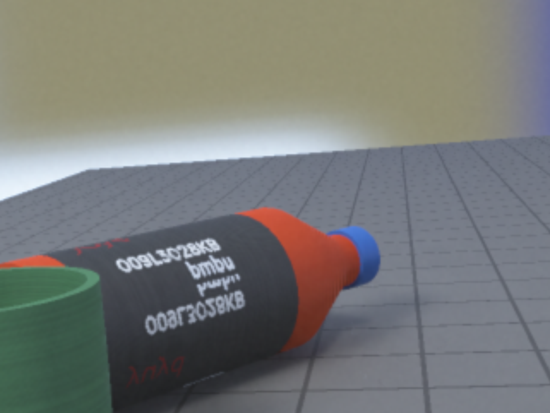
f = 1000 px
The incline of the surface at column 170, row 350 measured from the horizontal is 78°.
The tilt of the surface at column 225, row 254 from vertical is 43°.
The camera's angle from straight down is 83°.
